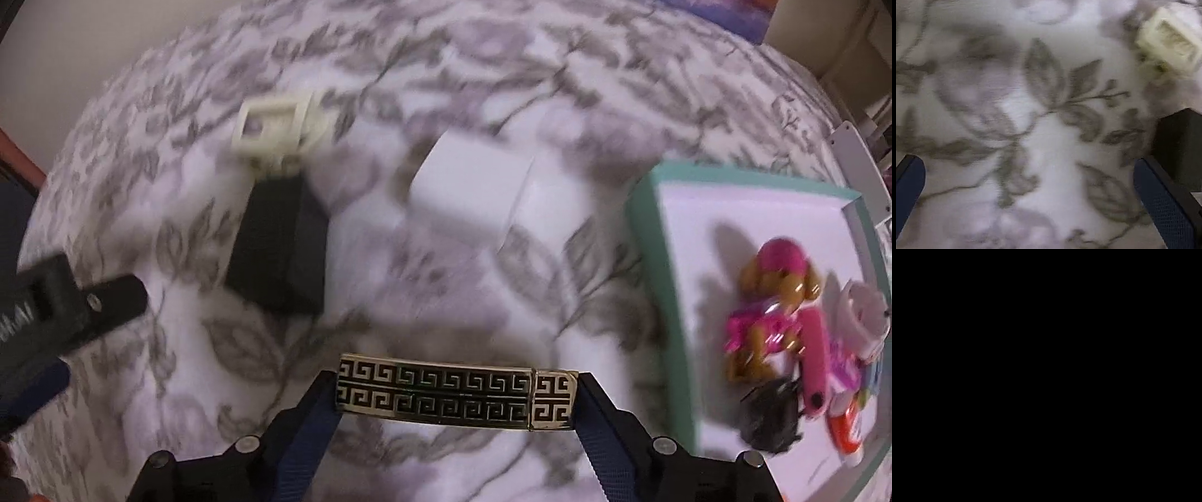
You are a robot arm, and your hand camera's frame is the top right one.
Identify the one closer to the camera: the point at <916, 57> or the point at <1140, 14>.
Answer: The point at <916, 57>.
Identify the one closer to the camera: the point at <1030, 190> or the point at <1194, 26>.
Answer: The point at <1030, 190>.
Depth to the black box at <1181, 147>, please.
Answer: ~5.6 in.
